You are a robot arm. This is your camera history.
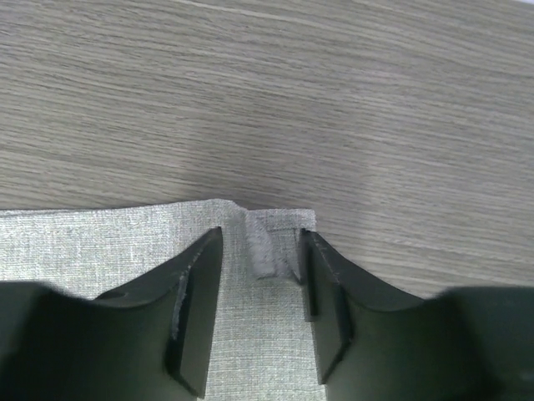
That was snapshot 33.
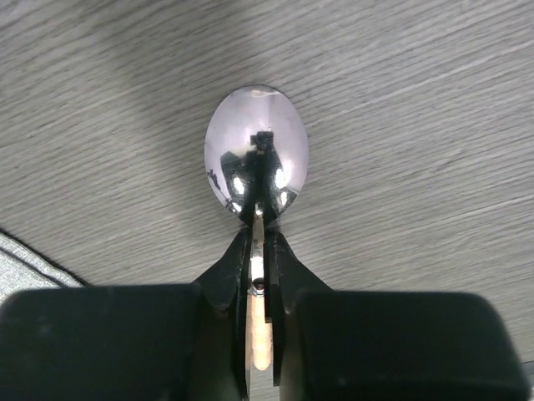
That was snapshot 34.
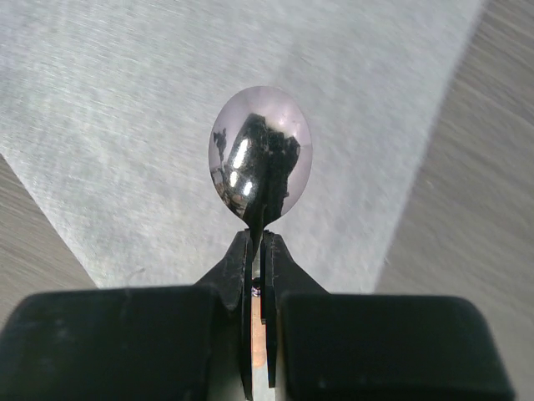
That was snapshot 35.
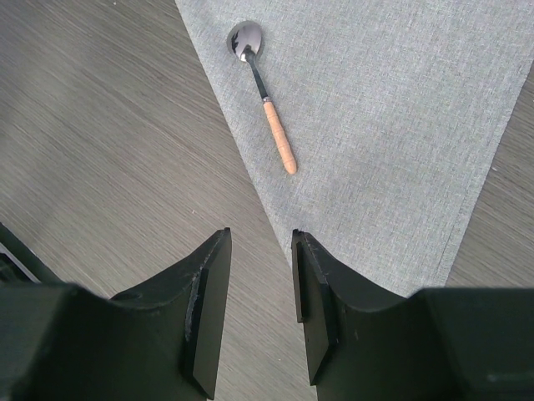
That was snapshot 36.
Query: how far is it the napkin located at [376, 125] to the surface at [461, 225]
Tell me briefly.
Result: About 11.6 cm.
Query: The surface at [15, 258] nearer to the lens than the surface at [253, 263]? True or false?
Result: False
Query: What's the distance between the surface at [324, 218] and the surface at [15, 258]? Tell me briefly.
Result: Somewhere around 40.1 cm.
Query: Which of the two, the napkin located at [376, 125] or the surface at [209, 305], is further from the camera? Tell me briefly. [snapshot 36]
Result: The napkin located at [376, 125] is farther.
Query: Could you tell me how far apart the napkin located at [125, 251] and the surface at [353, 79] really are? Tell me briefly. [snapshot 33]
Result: They're about 14.7 cm apart.
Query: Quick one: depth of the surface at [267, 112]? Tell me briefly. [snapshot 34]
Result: 11.2 cm from the camera.
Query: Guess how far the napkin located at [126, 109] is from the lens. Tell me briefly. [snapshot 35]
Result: It's 22.4 cm away.
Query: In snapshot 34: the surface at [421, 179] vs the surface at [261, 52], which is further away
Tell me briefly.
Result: I'd go with the surface at [421, 179].
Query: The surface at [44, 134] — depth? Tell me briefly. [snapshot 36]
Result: Roughly 40.8 cm.
